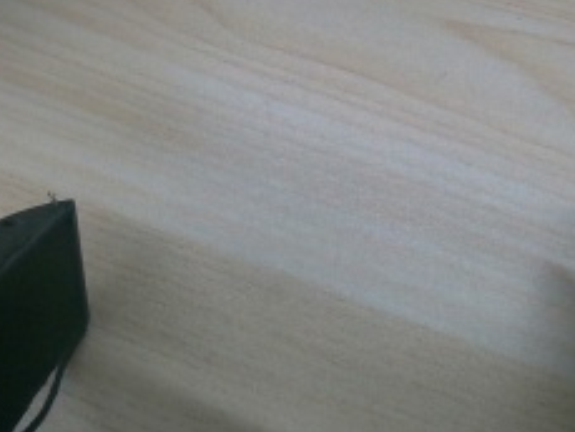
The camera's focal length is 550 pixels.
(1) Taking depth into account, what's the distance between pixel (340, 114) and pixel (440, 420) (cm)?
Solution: ~6.2 cm
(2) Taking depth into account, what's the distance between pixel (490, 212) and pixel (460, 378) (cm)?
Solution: ~3.2 cm
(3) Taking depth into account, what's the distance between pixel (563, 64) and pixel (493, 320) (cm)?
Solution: ~6.2 cm
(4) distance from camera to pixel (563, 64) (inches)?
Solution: About 4.7 in.
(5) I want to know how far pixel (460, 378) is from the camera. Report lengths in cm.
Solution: Roughly 9.5 cm from the viewpoint.
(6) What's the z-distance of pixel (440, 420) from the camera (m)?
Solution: 0.092 m from the camera.
